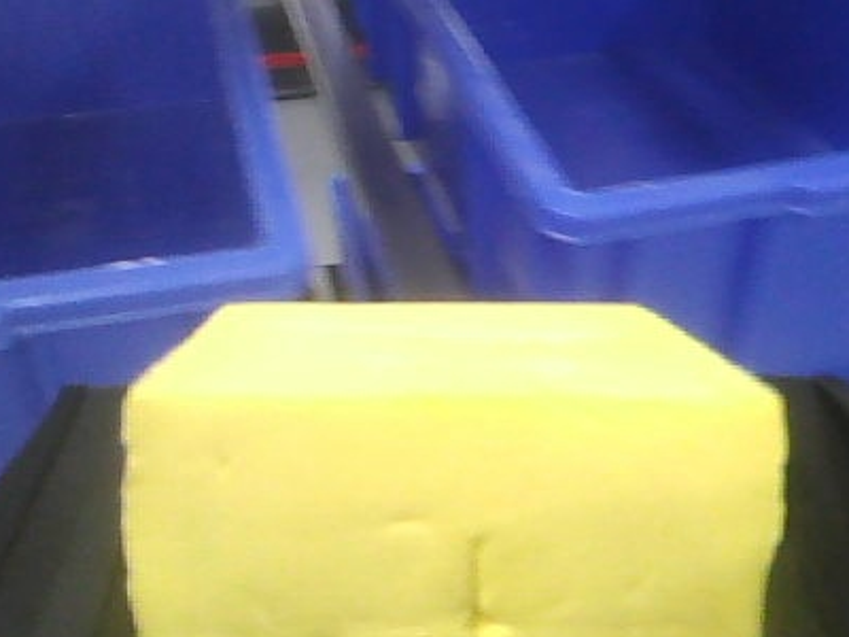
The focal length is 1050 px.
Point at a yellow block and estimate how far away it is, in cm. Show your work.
Pixel: (400, 508)
Edges: (126, 507), (782, 507)
Apparent size = 782 - 126 = 656 px
Real size ~ 5.2 cm
Depth = focal length * real size / apparent size = 1050 * 5.2 / 656 = 8.3 cm
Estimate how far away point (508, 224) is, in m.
0.548
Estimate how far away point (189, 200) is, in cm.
76.9
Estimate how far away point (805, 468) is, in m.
0.095
